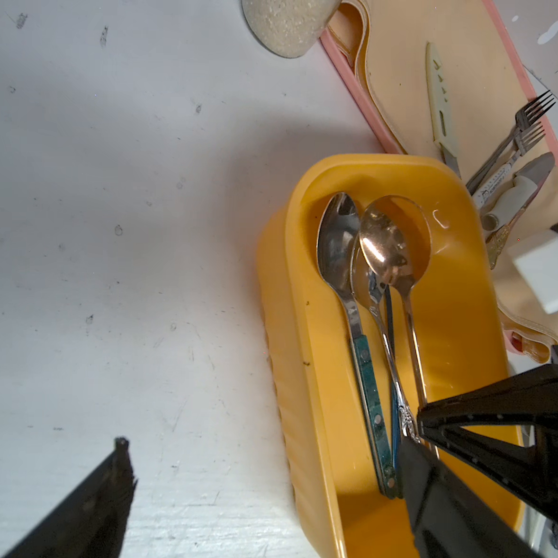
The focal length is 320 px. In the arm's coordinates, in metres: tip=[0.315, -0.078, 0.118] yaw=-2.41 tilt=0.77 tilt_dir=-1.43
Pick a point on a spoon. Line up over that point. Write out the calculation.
Spoon: pixel (395, 246)
Spot straight below the gripper: (181, 393)
Error right in the image: about 0.140 m
Error up in the image: about 0.089 m
Image right, in the arm's axes = (cos(yaw), sin(yaw)) = (cos(-2.41), sin(-2.41)) = (-0.744, -0.668)
Image up, in the arm's axes = (-sin(yaw), cos(yaw)) = (0.668, -0.744)
Move = error right * image right + error up * image up = 0.140 * (-0.744, -0.668) + 0.089 * (0.668, -0.744) = (-0.045, -0.160) m
New position = tip + move = (0.315, -0.078) + (-0.045, -0.160) = (0.270, -0.238) m
Distance to move = sqrt((-0.045)^2 + (-0.160)^2) = 0.166 m
Already lined up (within 0.02 m)? 0.166 >= 0.02, so no
